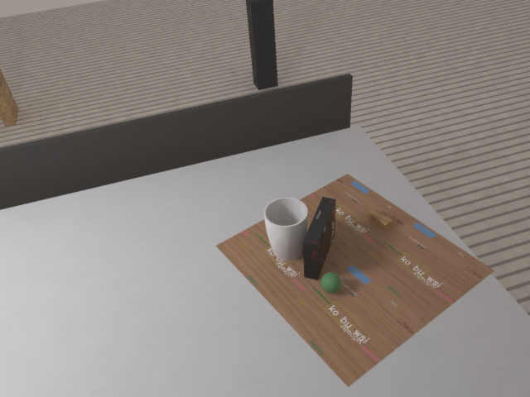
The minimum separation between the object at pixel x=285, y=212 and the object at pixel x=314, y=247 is 0.012m.
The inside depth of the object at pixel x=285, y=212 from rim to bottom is 0.108m.
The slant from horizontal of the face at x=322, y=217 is 1°.
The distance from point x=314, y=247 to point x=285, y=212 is 0.137m.
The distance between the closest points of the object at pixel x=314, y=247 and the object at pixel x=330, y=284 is 0.013m.
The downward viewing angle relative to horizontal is 40°.
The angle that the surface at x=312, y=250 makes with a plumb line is 0°.
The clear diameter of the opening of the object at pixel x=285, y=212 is 0.082m.
